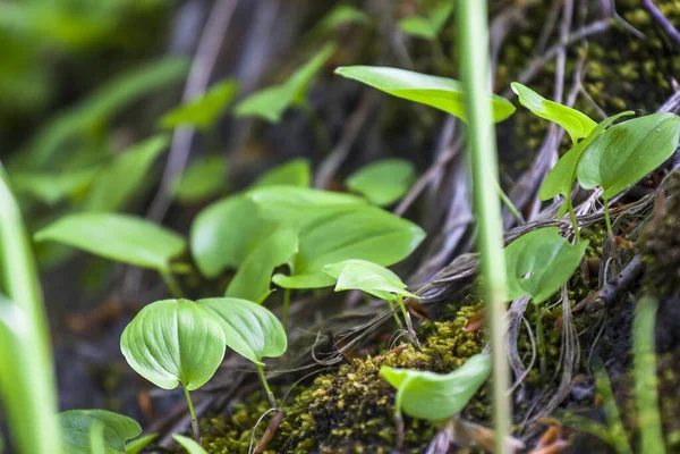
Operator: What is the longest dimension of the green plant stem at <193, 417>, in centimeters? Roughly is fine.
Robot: 3 cm.
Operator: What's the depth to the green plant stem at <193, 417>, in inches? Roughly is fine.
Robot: 16 in.
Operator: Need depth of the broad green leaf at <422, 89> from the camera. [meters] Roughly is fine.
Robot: 0.40 m.
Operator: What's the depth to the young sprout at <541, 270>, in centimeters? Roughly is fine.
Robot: 37 cm.
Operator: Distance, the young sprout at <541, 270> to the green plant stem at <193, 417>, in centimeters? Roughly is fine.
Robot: 18 cm.
